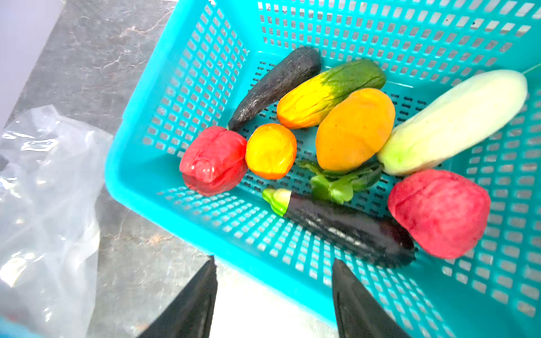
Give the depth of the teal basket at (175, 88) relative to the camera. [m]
0.200 m
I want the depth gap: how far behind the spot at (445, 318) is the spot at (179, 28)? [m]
0.048 m
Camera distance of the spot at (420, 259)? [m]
0.196 m
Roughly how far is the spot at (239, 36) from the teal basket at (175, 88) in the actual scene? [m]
0.113 m
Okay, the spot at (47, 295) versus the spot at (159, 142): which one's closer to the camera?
the spot at (159, 142)
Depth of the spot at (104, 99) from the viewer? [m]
0.336 m
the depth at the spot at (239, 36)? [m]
0.252 m
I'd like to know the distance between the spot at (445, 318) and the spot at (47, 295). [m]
0.489 m
